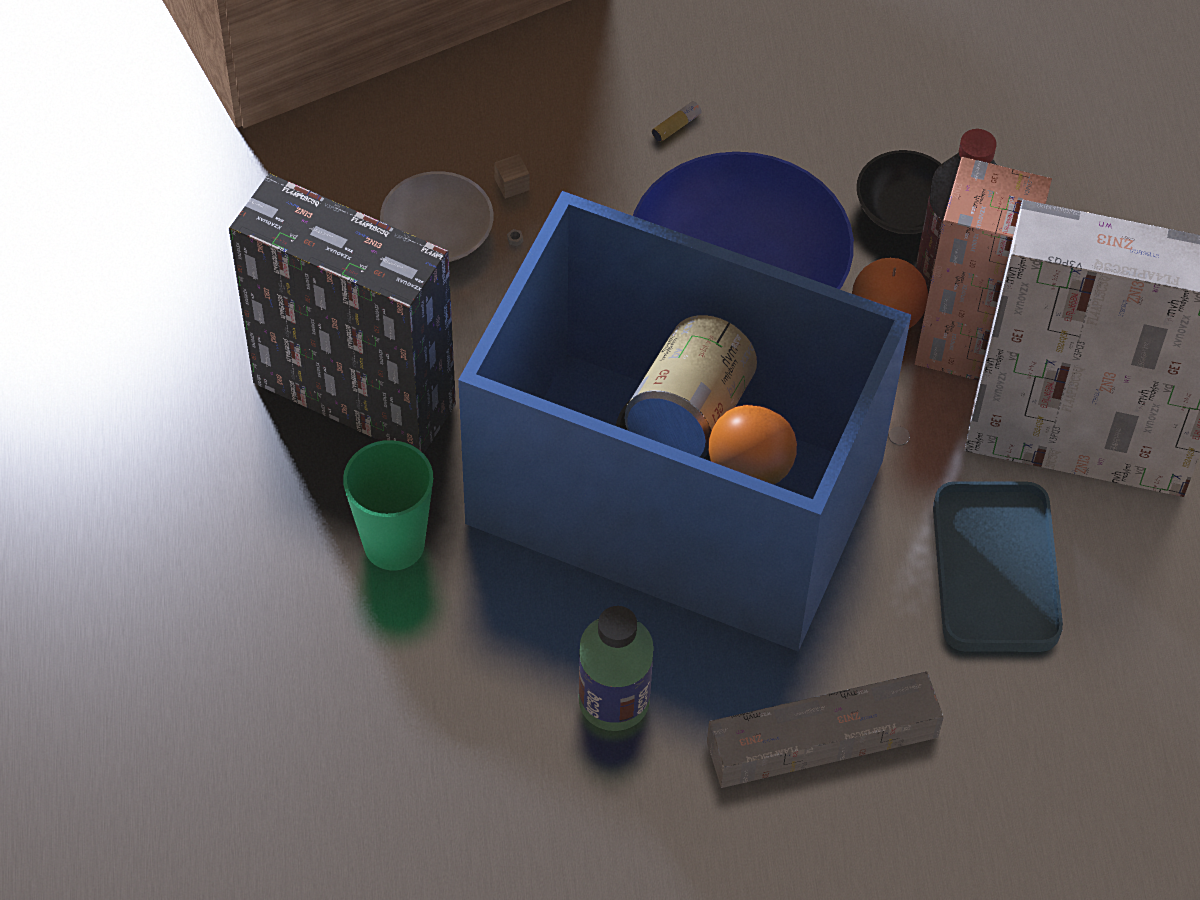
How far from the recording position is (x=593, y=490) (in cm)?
222.1

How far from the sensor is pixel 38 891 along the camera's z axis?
217.5cm

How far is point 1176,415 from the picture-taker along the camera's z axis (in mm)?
2284

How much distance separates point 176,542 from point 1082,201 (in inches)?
34.32

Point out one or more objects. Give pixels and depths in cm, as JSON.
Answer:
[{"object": "bowl", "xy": [440, 211], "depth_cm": 252.3}]

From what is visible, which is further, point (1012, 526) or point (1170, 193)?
point (1170, 193)

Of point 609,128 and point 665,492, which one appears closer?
point 665,492

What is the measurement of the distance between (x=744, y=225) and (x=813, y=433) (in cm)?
23.6

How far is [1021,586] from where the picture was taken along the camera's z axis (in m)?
2.329

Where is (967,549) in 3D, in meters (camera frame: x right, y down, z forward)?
(0.308, 0.083, 2.347)

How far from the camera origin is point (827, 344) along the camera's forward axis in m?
2.270

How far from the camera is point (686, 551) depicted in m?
2.239

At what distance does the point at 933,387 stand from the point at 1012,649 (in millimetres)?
263

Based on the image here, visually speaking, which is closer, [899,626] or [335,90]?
[899,626]

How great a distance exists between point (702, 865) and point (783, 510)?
0.293 meters

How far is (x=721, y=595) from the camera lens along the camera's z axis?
2.273m

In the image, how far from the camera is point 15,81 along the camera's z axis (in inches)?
102.33

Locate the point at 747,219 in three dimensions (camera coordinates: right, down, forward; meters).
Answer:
(0.133, -0.207, 2.520)
